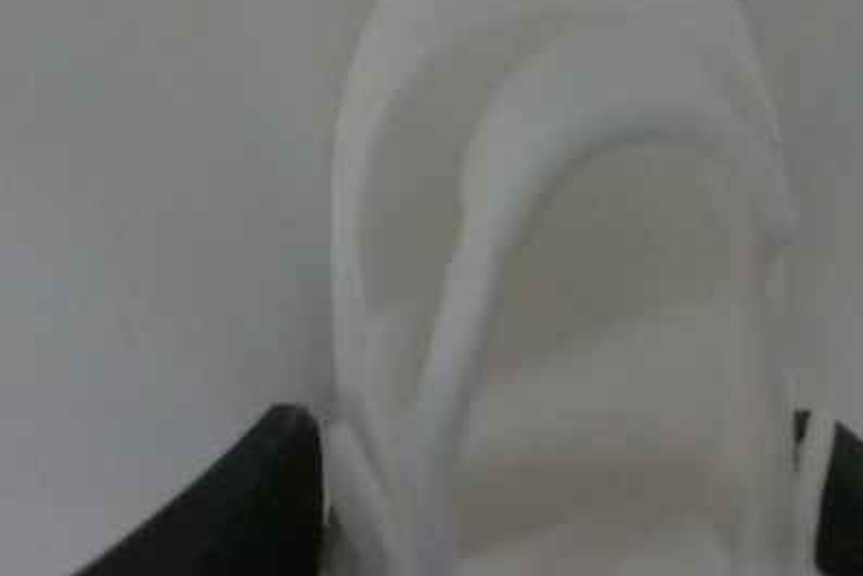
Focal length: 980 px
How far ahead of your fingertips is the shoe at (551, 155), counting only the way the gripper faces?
1.1 cm
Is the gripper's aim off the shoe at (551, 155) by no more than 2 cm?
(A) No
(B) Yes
A
